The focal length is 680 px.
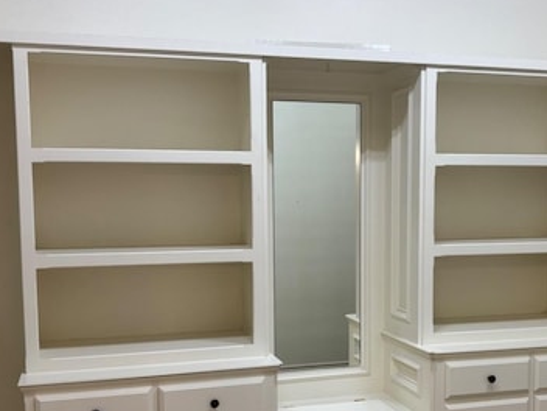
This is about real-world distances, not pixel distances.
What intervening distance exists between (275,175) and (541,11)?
145 cm

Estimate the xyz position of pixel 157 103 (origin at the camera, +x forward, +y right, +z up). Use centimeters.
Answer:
(274, -45, 39)

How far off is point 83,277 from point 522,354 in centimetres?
177

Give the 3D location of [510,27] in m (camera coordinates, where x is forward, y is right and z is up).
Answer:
(3.07, 1.07, 0.80)

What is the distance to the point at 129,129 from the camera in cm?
272

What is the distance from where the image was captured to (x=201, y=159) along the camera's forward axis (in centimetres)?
245

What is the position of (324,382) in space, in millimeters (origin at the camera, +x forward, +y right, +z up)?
(2915, 221, -773)

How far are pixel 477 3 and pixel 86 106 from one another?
1.73 meters

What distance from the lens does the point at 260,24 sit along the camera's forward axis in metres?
2.84

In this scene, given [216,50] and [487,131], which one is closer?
[216,50]

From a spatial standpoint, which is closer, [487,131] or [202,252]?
[202,252]

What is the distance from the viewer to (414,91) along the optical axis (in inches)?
107

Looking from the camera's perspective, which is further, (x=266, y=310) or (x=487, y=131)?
(x=487, y=131)

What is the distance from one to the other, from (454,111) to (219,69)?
42.6 inches

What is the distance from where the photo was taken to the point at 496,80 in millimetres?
2879

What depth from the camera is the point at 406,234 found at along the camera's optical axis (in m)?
2.77

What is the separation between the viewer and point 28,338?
7.65 feet

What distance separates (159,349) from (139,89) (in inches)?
39.7

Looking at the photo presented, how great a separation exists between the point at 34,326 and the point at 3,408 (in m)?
0.57

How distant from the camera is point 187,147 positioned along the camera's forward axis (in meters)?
2.77

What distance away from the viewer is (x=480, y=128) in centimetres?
306
